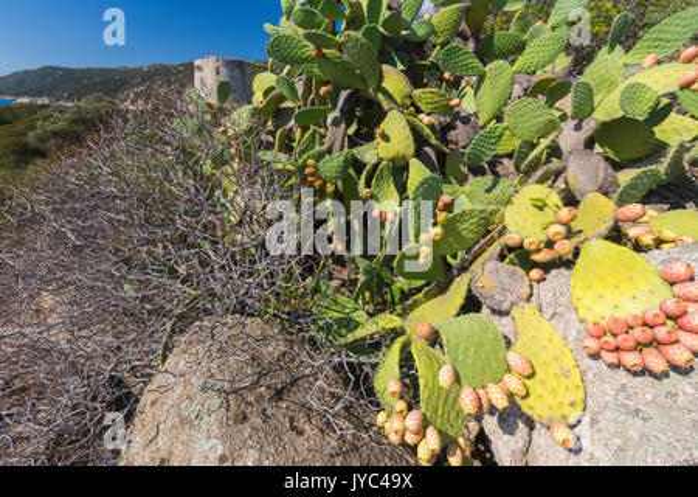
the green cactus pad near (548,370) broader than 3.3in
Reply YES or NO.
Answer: YES
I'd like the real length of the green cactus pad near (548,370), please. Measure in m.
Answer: I'd put the green cactus pad near (548,370) at 0.320m.
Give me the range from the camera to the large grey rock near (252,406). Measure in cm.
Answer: Estimated at 107.0cm.
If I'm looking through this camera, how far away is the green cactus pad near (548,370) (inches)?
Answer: Roughly 37.3in from the viewpoint.
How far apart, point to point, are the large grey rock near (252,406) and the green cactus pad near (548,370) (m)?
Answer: roughly 0.824m
